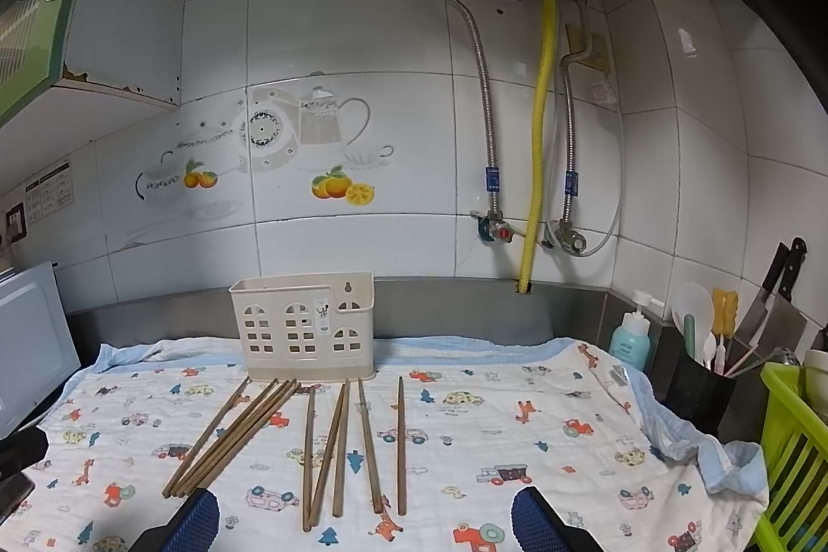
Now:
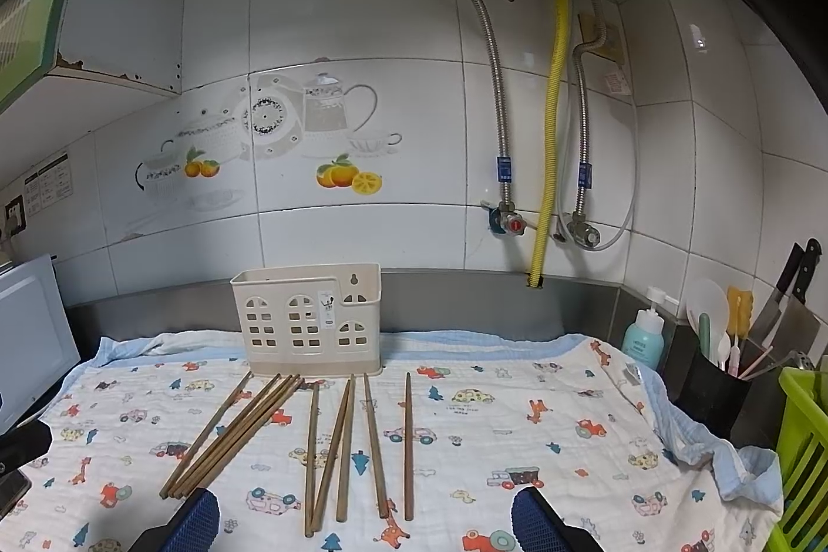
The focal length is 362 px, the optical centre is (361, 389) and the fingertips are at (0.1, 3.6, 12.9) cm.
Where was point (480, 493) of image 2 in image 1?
[470, 489]
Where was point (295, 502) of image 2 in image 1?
[293, 499]
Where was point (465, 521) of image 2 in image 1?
[455, 515]
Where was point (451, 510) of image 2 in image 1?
[442, 504]
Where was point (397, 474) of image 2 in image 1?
[390, 472]
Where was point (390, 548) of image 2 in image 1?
[384, 541]
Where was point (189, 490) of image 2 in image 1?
[191, 489]
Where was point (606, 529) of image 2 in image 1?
[592, 523]
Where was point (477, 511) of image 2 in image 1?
[467, 505]
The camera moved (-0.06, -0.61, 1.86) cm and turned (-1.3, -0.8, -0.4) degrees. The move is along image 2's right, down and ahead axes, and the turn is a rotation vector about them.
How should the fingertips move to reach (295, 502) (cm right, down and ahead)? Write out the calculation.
Match in image 1: (293, 499)
Lens distortion: small
With the camera's turn undone = (293, 499) rotated by (1.3, 0.8, 0.4) degrees = (298, 489)
Shift in y = 489 - 502 = -13 px
Pixels from centre = 489 - 389 = 100 px
Depth = (focal length * move down - pixels from centre * move ahead) / shift = (362 * (-0.61) - 100 * 1.86) / (-13) = (-220.82 - 186) / (-13) = -406.82 / (-13) = 31.3 cm
Right of the camera ≈ -6.1 cm
Down from the camera ≈ 10.3 cm
From the fingertips = (right, down, depth) - fingertips = (-6.1, 10.3, 31.3) - (0.1, 3.6, 12.9) = (-6.2, 6.7, 18.4) cm
Is that point where the fingertips would close? no
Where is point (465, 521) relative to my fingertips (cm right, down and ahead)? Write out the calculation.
Match in image 1: (455, 515)
Lens distortion: too large to triangulate
Depth by eye ≈ 28.8 cm
Right of the camera ≈ 8.9 cm
Down from the camera ≈ 11.4 cm
From the fingertips = (right, down, depth) - fingertips = (8.9, 11.4, 28.8) - (0.1, 3.6, 12.9) = (8.8, 7.8, 15.9) cm
Is that point where the fingertips would close? no
